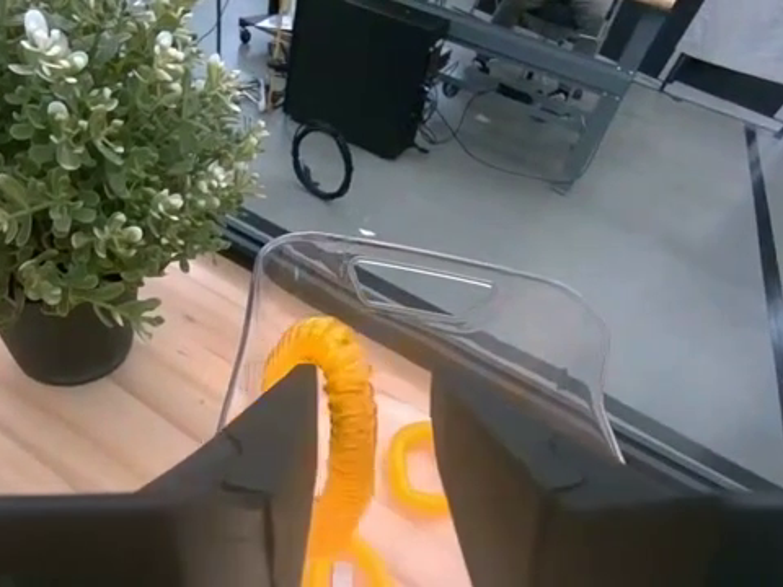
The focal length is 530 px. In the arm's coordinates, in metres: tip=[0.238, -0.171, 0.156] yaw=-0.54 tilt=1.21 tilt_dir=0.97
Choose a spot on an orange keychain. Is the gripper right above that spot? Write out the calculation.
Orange keychain: at (341, 406)
Spot straight below the gripper: (378, 387)
Offset right in the picture ≈ -0.008 m
Offset up in the picture ≈ -0.004 m
Picture right, in the arm's axes = (cos(yaw), sin(yaw)) = (cos(-0.54), sin(-0.54)) = (0.858, -0.514)
Picture up, in the arm's axes = (-sin(yaw), cos(yaw)) = (0.514, 0.858)
Move = offset right × picture right + offset up × picture up = -0.008 × (0.858, -0.514) + (-0.004) × (0.514, 0.858) = (-0.009, 0.001) m
New position = tip + move = (0.238, -0.171) + (-0.009, 0.001) = (0.229, -0.170) m
Distance to move = √((-0.009)² + 0.001²) = 0.009 m
Lined up (within 0.02 m)? 0.009 < 0.02, so yes
